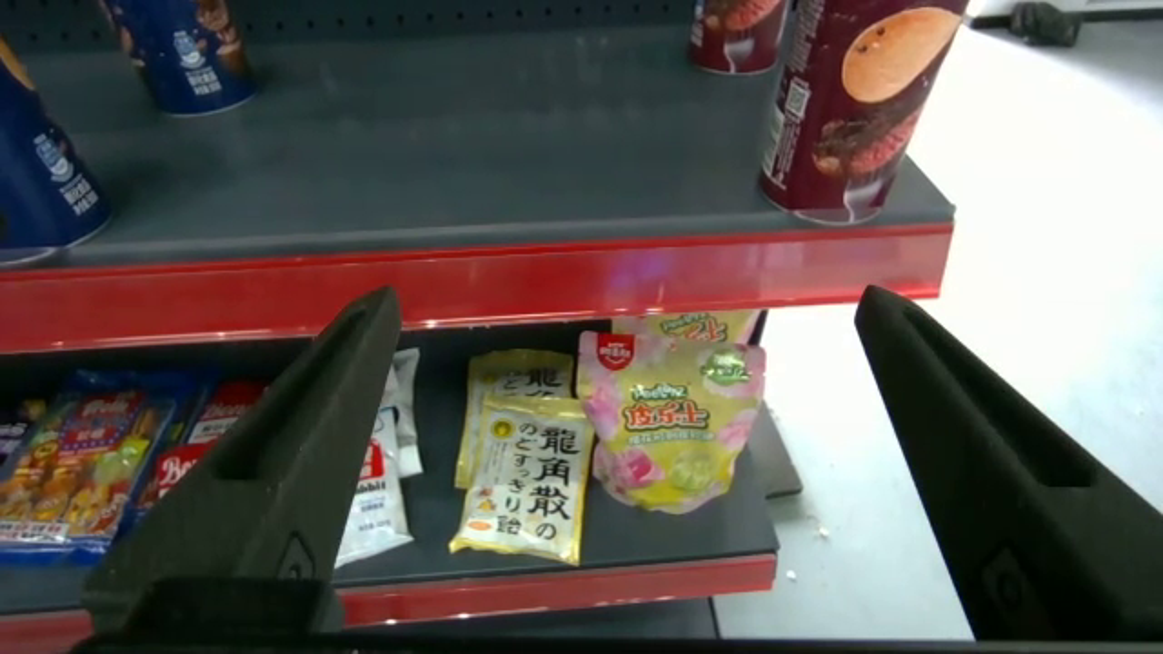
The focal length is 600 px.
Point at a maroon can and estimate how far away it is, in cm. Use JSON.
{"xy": [869, 44], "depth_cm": 25.0}
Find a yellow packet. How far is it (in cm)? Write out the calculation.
Position in the image: (527, 493)
Edges: (514, 553), (533, 398)
Span in pixels = sqrt((533 - 514)**2 + (553 - 398)**2) = 156 px
Real span ~ 18.3 cm
Distance from the camera = focal length * real span / span in pixels = 600 * 18.3 / 156 = 70.4 cm
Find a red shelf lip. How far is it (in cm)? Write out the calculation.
Position in the image: (251, 298)
Edges: (473, 248), (478, 324)
Span in pixels = sqrt((478 - 473)**2 + (324 - 248)**2) = 76 px
Real span ~ 4.0 cm
Distance from the camera = focal length * real span / span in pixels = 600 * 4.0 / 76 = 31.6 cm
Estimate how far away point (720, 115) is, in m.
0.396
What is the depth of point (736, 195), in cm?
32.5
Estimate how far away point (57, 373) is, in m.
0.758
